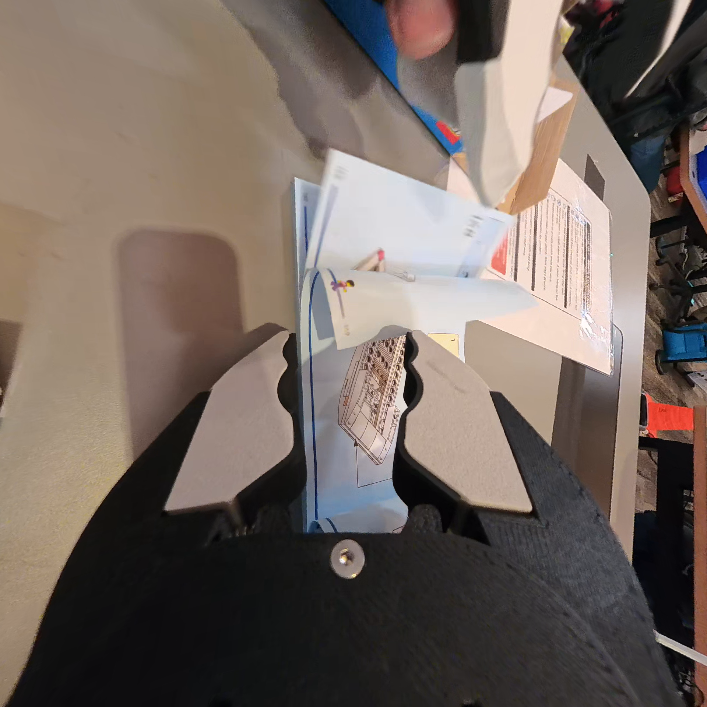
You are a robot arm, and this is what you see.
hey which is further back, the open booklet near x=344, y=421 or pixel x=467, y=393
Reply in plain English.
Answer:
Of the two, the open booklet near x=344, y=421 and pixel x=467, y=393, the farther is the open booklet near x=344, y=421.
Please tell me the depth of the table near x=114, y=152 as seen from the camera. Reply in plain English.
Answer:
The depth of the table near x=114, y=152 is 13 centimetres.
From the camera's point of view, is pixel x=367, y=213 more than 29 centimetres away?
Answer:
no
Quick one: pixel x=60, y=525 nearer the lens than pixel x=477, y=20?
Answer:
no
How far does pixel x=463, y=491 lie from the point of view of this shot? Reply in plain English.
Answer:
From the viewpoint of this photo, pixel x=463, y=491 is 6 centimetres away.
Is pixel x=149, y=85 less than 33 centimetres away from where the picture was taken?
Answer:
yes
